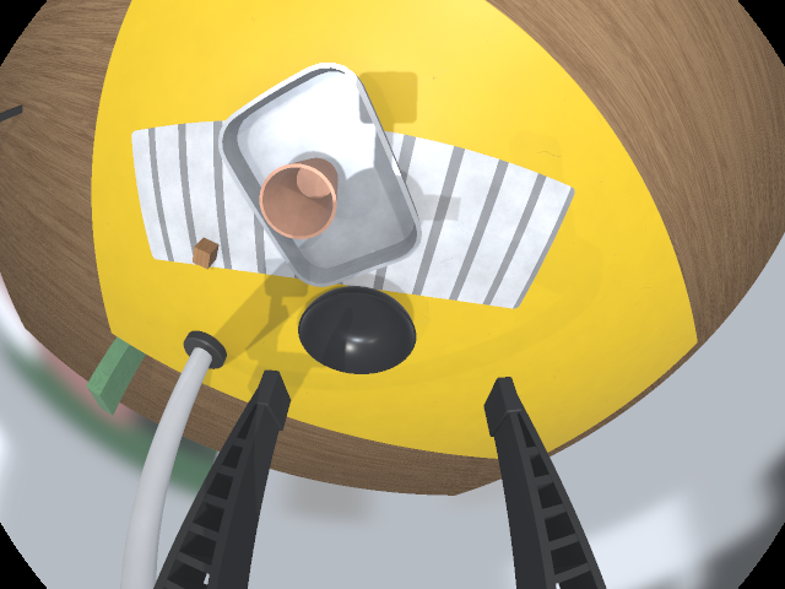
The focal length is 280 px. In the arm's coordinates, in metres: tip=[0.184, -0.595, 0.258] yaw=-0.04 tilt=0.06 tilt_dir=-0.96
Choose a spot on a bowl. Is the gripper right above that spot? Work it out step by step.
Bowl: at (357, 330)
Where the gripper would land: (386, 187)
Error right in the image: about -0.040 m
Error up in the image: about -0.215 m
Image right, in the arm's axes = (cos(yaw), sin(yaw)) = (cos(-0.04), sin(-0.04)) = (0.999, -0.040)
Image up, in the arm's axes = (-sin(yaw), cos(yaw)) = (0.040, 0.999)
Move = error right * image right + error up * image up = -0.040 * (0.999, -0.040) + (-0.215) * (0.040, 0.999) = (-0.049, -0.213) m
New position = tip + move = (0.184, -0.595) + (-0.049, -0.213) = (0.135, -0.808) m
Distance to move = sqrt((-0.049)^2 + (-0.213)^2) = 0.219 m
Lined up (within 0.02 m)? 0.219 >= 0.02, so no
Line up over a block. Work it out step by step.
Block: at (205, 253)
Where the gripper would land: (386, 187)
Error right in the image: about -0.230 m
Error up in the image: about -0.063 m
Image right, in the arm's axes = (cos(yaw), sin(yaw)) = (cos(-0.04), sin(-0.04)) = (0.999, -0.040)
Image up, in the arm's axes = (-sin(yaw), cos(yaw)) = (0.040, 0.999)
Move = error right * image right + error up * image up = -0.230 * (0.999, -0.040) + (-0.063) * (0.040, 0.999) = (-0.232, -0.054) m
New position = tip + move = (0.184, -0.595) + (-0.232, -0.054) = (-0.048, -0.649) m
Distance to move = sqrt((-0.232)^2 + (-0.054)^2) = 0.238 m
Lined up to begin with (within 0.02 m)? 0.238 >= 0.02, so no
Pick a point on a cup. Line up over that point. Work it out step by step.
Cup: at (301, 198)
Where the gripper would land: (386, 187)
Error right in the image: about -0.091 m
Error up in the image: about -0.006 m
Image right, in the arm's axes = (cos(yaw), sin(yaw)) = (cos(-0.04), sin(-0.04)) = (0.999, -0.040)
Image up, in the arm's axes = (-sin(yaw), cos(yaw)) = (0.040, 0.999)
Move = error right * image right + error up * image up = -0.091 * (0.999, -0.040) + (-0.006) * (0.040, 0.999) = (-0.091, -0.002) m
New position = tip + move = (0.184, -0.595) + (-0.091, -0.002) = (0.093, -0.597) m
Distance to move = sqrt((-0.091)^2 + (-0.002)^2) = 0.091 m
Lined up to begin with (within 0.02 m)? 0.091 >= 0.02, so no
